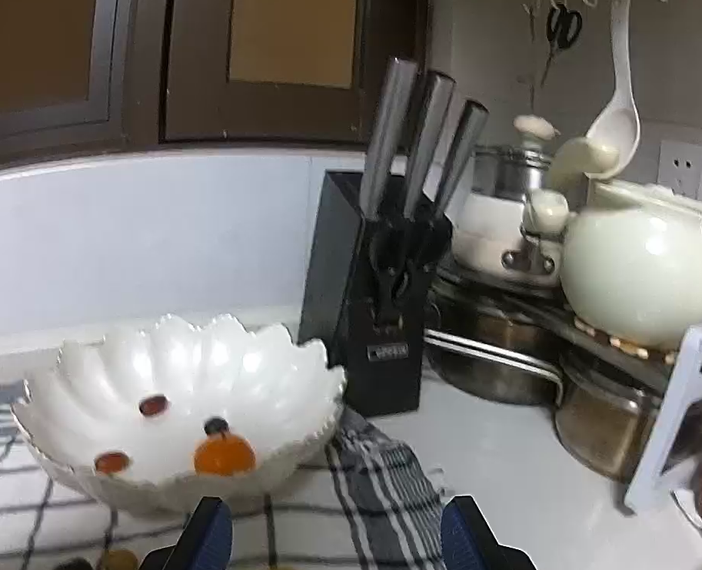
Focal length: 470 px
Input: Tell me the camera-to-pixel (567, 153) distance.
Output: Its depth is about 14.6 inches.
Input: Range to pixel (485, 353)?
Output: 18.4 inches, roughly.
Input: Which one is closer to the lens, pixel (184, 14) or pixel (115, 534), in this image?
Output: Closer: pixel (115, 534)
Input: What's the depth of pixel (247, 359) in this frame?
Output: 18.8 inches.
